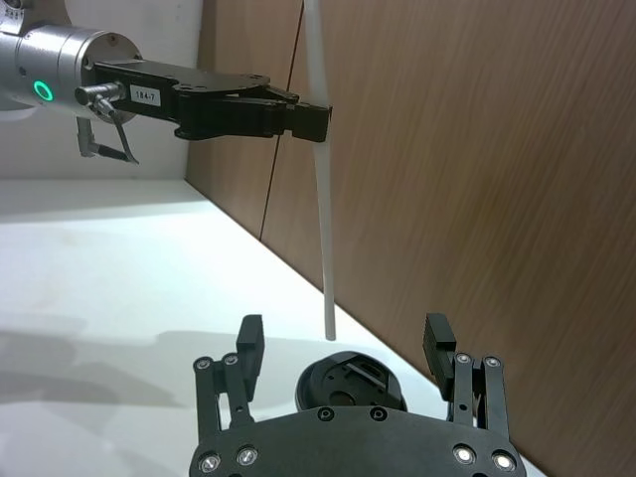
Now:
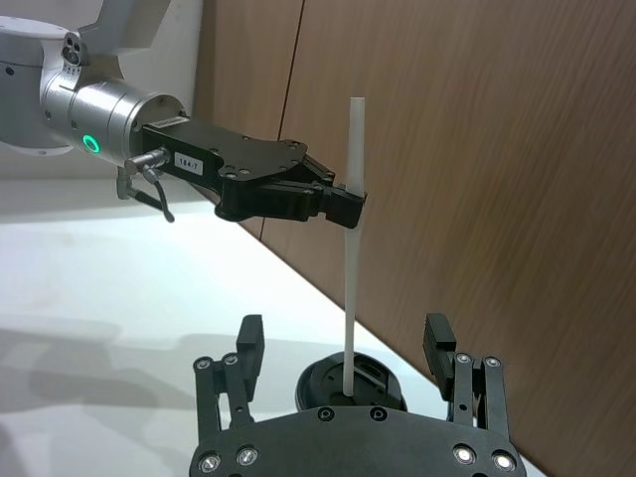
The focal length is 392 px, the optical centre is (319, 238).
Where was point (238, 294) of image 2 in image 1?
[237, 294]
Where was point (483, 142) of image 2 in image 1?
[483, 142]
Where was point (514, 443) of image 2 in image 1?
[514, 443]
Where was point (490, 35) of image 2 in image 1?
[490, 34]
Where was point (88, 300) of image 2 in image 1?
[88, 299]
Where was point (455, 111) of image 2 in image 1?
[455, 111]
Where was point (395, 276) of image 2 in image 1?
[395, 276]
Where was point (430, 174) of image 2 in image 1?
[430, 174]
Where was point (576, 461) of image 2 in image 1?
[576, 461]
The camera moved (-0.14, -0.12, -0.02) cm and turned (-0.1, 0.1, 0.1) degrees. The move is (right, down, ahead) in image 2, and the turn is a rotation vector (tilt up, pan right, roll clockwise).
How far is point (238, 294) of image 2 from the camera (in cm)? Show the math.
In image 1: (237, 294)
Lens distortion: small
Corrected for the turn = (237, 294) rotated by (0.1, -0.1, -0.1) degrees = (236, 293)
Parallax in x = 236 - 238 = -2 px, too small to triangulate
Estimated depth: about 57.2 cm
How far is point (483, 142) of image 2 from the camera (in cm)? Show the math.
In image 1: (483, 142)
Lens distortion: small
Corrected for the turn = (483, 142) rotated by (0.1, -0.1, -0.1) degrees = (482, 141)
Parallax in x = 482 - 483 = -1 px, too small to triangulate
Estimated depth: about 41.5 cm
